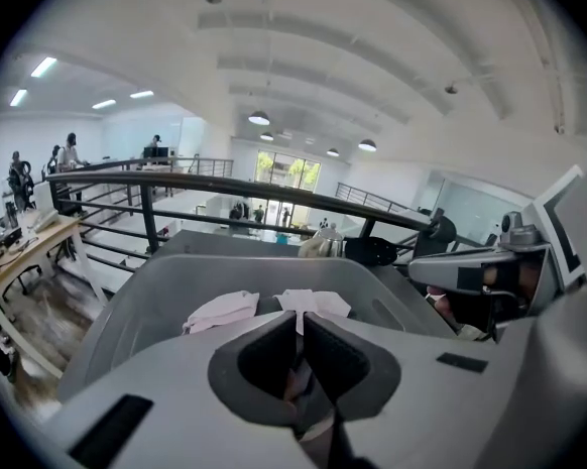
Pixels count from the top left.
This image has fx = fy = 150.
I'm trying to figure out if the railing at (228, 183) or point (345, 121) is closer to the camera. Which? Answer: Looking at the railing at (228, 183) and point (345, 121), what sits nearer the lens is the railing at (228, 183).
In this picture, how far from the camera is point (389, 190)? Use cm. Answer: Point (389, 190) appears at a camera distance of 452.8 cm.
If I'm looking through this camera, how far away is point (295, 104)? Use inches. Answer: From the lens, point (295, 104) is about 168.5 in away.
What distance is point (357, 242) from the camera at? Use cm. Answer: Point (357, 242) is at a depth of 86.1 cm.
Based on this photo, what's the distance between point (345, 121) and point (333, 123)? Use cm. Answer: As the crow flies, point (345, 121) to point (333, 123) is 54.8 cm.
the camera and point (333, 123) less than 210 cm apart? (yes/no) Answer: No
